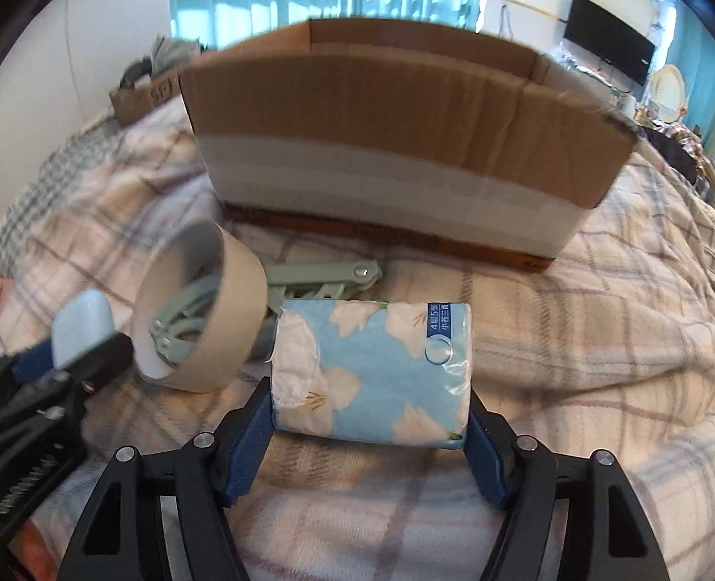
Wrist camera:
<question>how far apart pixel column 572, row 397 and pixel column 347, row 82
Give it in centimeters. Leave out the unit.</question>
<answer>16.3</answer>
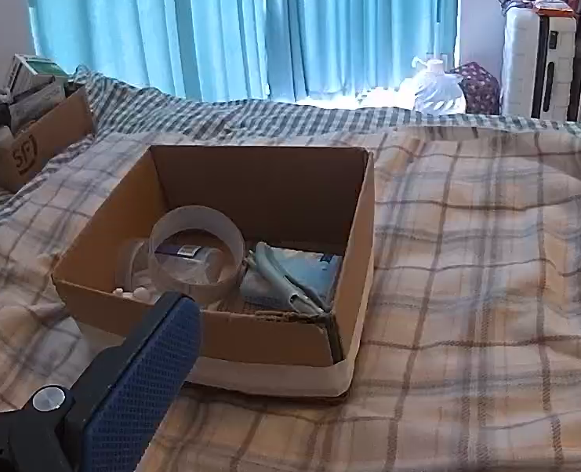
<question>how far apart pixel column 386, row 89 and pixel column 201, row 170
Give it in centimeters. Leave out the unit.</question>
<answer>215.8</answer>
